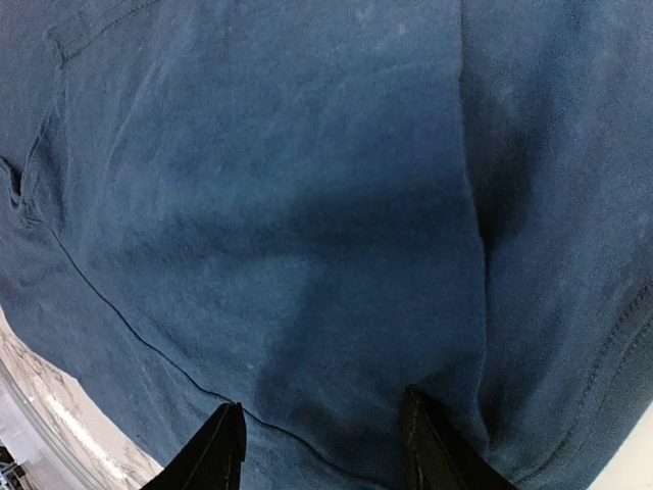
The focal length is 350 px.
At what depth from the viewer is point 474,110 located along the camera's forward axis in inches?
2.85

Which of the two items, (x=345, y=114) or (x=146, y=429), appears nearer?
(x=345, y=114)

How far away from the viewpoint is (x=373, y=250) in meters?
0.088

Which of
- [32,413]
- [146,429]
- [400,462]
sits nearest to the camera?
[400,462]

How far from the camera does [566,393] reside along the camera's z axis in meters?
0.071

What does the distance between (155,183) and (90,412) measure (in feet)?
0.608

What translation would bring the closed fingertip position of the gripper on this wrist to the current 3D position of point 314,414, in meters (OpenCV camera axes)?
(-0.002, 0.002, 0.009)

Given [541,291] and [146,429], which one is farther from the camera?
[146,429]

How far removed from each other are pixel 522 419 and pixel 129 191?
5.90 inches

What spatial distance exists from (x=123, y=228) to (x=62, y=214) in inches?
2.41

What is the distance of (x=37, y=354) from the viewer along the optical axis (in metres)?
0.210

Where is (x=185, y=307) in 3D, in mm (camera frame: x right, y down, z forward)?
(-47, 23, 118)

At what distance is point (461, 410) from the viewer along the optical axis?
83 millimetres

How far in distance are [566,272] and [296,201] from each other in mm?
70

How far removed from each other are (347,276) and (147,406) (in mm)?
126

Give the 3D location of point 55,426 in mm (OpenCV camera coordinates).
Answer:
(-249, 174, 237)

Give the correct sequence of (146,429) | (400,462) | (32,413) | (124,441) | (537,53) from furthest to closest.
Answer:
(32,413) > (124,441) > (146,429) > (400,462) > (537,53)

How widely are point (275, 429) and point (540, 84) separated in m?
0.130

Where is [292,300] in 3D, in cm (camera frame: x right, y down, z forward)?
(-0.7, 1.6, 9.9)

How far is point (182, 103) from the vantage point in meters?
0.102

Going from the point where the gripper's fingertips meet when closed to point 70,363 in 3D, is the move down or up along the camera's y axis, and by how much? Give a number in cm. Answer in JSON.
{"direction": "down", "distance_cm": 2.4}

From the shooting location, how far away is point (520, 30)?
0.206ft

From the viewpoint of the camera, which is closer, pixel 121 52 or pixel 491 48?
pixel 491 48

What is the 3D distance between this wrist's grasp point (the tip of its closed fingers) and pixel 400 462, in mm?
31

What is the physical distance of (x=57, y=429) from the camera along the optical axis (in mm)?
237

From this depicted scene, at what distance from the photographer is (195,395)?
12.7cm

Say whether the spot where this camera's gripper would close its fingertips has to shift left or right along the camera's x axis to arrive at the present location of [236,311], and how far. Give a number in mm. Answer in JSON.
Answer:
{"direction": "left", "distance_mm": 27}
